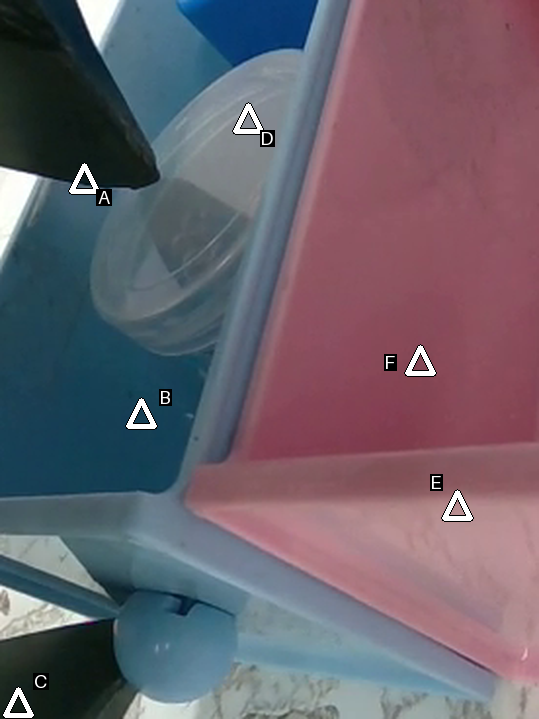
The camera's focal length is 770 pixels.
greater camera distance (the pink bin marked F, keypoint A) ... Keypoint A
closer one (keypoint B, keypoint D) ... Keypoint D
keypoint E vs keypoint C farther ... Keypoint C
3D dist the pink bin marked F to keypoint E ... 1.8 inches
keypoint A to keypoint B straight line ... 1.9 inches
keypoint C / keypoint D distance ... 4.0 inches
